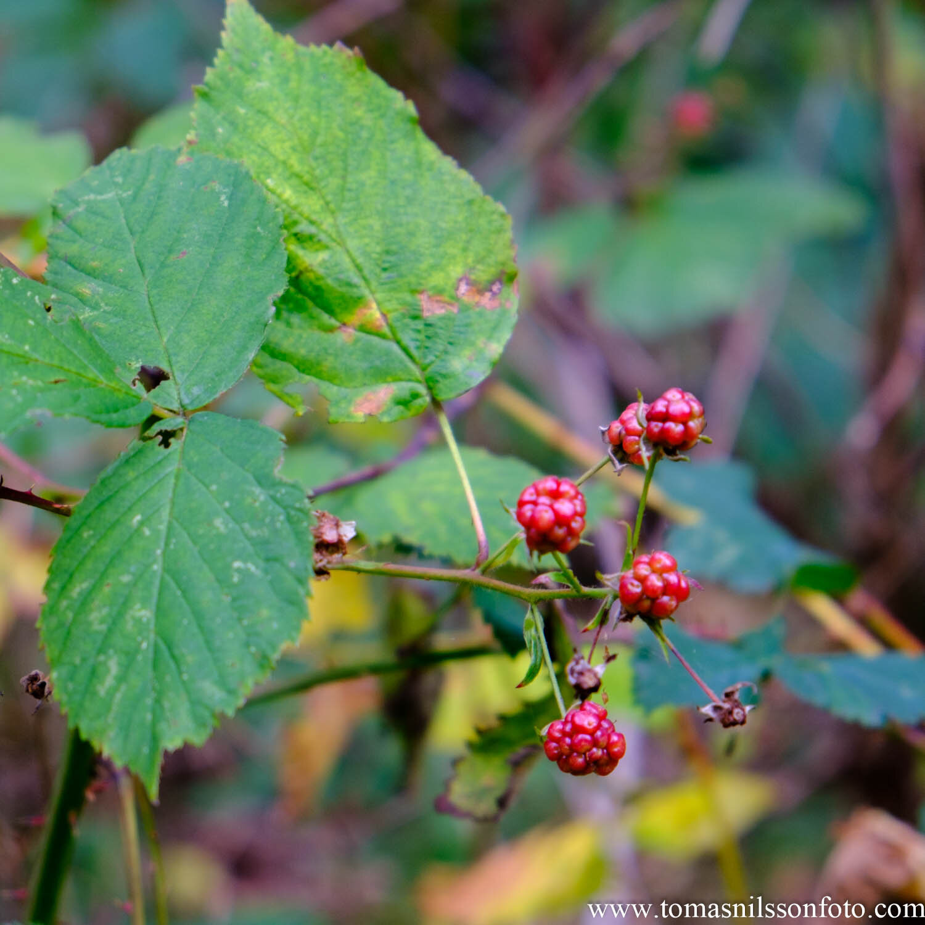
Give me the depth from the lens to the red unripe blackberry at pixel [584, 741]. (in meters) 0.199 m
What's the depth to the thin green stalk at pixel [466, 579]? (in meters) 0.199 m
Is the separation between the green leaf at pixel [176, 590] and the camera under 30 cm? yes
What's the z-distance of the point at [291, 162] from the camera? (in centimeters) 22.1 cm
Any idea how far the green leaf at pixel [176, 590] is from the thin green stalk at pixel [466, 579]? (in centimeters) 4.5 cm
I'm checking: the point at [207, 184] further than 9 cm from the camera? yes
